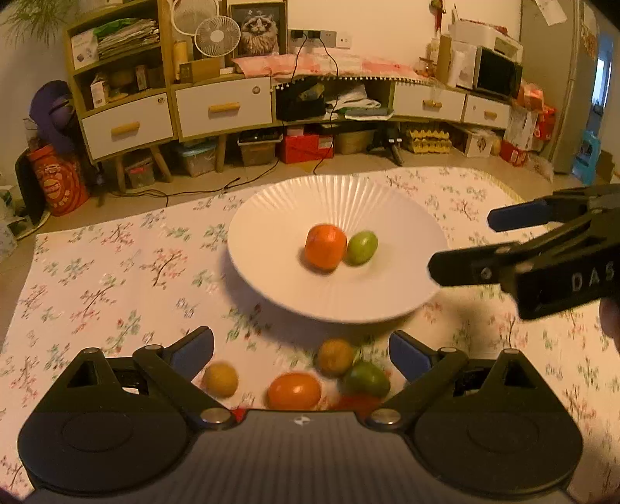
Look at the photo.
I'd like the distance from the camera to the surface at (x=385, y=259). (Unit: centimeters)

28.1 centimeters

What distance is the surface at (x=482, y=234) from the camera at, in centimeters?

32.3 centimeters

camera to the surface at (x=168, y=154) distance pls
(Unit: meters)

1.068 meters

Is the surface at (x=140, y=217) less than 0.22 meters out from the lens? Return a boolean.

False

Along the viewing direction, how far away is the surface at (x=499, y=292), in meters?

0.255 meters

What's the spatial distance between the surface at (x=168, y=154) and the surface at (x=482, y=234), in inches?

46.1 inches

